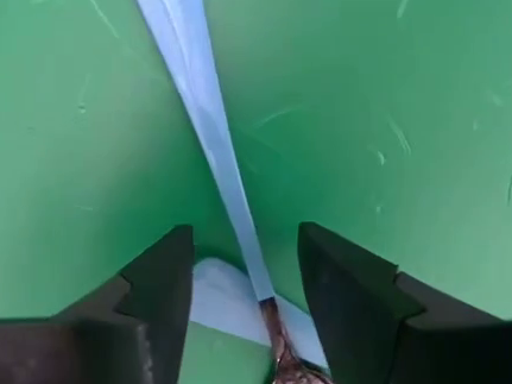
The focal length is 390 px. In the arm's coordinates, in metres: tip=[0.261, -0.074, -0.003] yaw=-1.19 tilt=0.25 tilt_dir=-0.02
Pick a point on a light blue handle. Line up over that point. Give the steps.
Light blue handle: at (204, 127)
Where the gripper would land: (245, 244)
Gap right in the picture: about -0.012 m
Gap up in the picture: about 0.033 m
Picture right, in the arm's axes = (cos(yaw), sin(yaw)) = (cos(-1.19), sin(-1.19)) = (0.372, -0.928)
Picture up, in the arm's axes = (-sin(yaw), cos(yaw)) = (0.928, 0.372)
Move = gap right * picture right + gap up * picture up = -0.012 * (0.372, -0.928) + 0.033 * (0.928, 0.372) = (0.026, 0.023) m
New position = tip + move = (0.261, -0.074) + (0.026, 0.023) = (0.287, -0.051) m
Distance to move = sqrt(0.026^2 + 0.023^2) = 0.035 m
Lined up before the move (within 0.02 m)? 0.035 >= 0.02, so no
